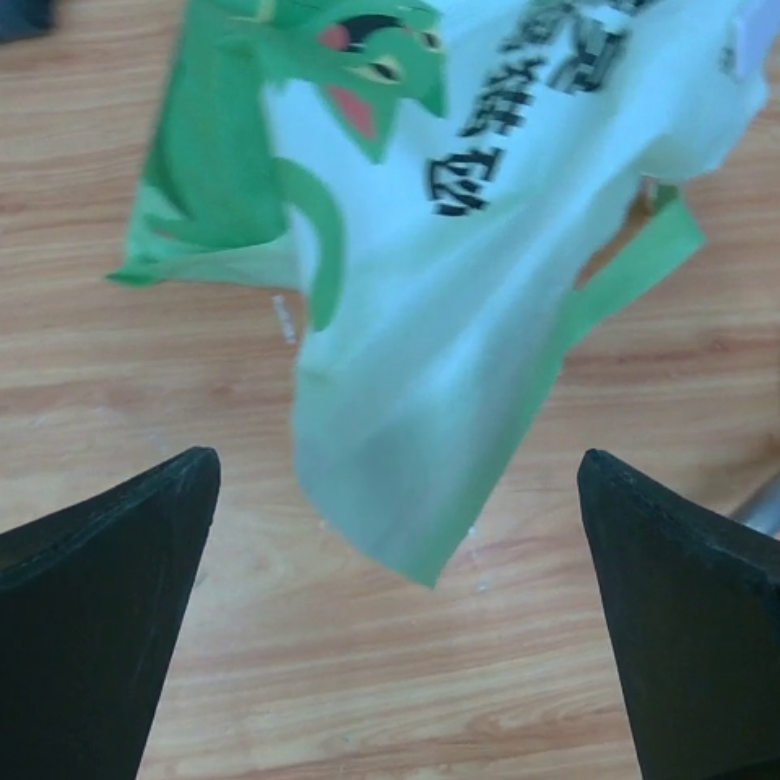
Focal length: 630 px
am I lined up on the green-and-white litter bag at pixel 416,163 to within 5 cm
Yes

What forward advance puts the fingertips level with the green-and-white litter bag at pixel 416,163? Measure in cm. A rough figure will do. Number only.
10

